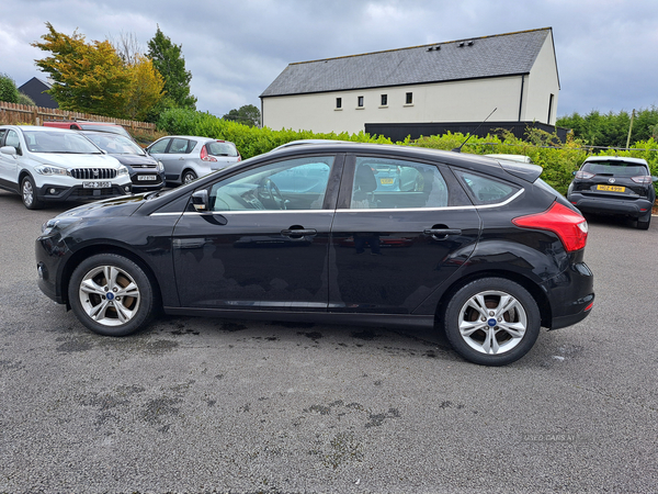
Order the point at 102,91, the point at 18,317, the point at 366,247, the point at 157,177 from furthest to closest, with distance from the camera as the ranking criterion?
the point at 102,91, the point at 157,177, the point at 18,317, the point at 366,247

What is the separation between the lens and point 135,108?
3228cm

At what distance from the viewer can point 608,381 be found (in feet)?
10.8

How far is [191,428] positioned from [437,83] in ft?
123

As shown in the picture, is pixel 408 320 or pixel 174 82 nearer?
pixel 408 320

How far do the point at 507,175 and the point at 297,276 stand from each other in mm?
1736

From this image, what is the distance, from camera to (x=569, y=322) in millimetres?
3436

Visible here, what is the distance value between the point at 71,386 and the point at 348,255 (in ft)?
6.59

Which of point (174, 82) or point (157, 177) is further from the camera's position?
point (174, 82)

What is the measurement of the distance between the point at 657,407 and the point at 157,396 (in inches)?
123

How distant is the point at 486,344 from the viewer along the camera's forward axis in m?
3.44

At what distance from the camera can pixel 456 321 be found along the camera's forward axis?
3.43m

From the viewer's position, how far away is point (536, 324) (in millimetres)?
3371

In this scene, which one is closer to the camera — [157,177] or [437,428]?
[437,428]

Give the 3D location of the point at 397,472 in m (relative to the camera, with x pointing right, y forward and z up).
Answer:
(0.34, 2.31, -1.11)

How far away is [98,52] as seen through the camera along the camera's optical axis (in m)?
28.4

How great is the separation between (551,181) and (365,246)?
13215 millimetres

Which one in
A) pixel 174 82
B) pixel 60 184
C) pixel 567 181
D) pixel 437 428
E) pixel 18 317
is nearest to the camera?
pixel 437 428

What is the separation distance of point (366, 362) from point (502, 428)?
1.08 m

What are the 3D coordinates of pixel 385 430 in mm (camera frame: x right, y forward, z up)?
(318, 2646, -1033)

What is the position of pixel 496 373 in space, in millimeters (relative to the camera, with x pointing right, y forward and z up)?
(1196, 3365, -906)

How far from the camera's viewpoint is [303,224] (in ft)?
11.3

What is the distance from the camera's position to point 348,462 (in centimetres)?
238
